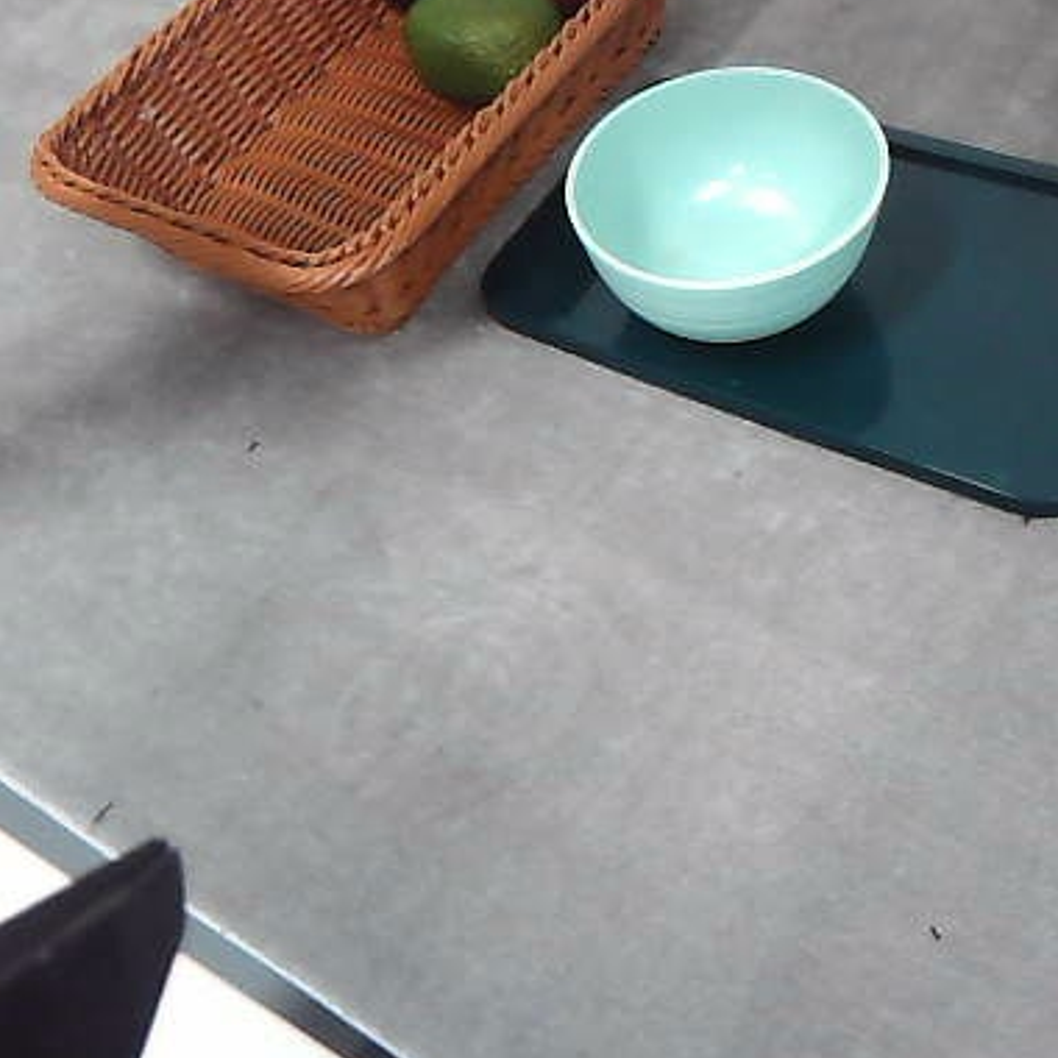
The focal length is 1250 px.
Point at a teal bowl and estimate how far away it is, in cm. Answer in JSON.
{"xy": [722, 196], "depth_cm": 51.3}
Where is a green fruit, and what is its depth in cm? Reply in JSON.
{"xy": [474, 29], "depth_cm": 54.2}
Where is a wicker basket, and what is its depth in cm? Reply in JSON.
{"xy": [271, 140], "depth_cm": 59.6}
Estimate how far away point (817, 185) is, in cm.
49.5
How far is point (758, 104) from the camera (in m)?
0.493
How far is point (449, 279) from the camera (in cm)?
54.2
